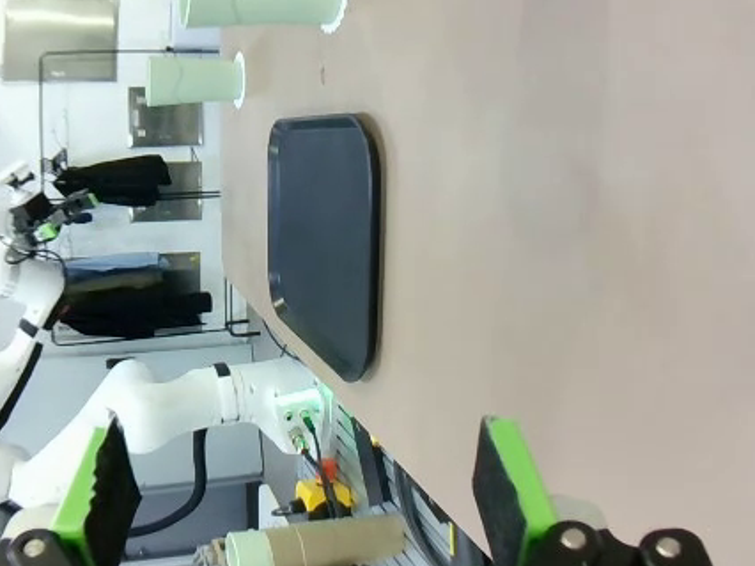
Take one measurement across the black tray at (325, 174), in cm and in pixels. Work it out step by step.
Real size ≈ 26.2 cm
Edges: (324, 117), (324, 359)
Size in pixels = 359 - 117 = 242 px
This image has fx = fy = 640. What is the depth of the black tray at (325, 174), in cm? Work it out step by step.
Depth = focal length × real size / size in pixels = 640 × 26.2 / 242 = 69.3 cm
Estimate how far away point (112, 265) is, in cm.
438.1
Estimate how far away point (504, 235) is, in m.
0.398
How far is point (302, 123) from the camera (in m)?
0.724
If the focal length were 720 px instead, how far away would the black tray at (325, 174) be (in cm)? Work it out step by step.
Depth = focal length × real size / size in pixels = 720 × 26.2 / 242 = 78.0 cm
